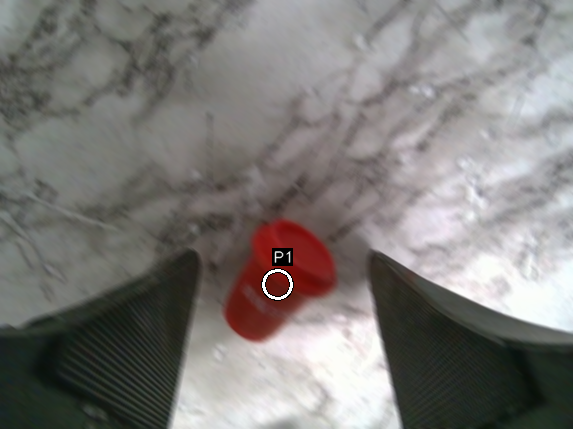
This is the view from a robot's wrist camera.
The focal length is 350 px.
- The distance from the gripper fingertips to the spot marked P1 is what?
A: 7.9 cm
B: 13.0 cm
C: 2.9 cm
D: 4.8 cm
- C
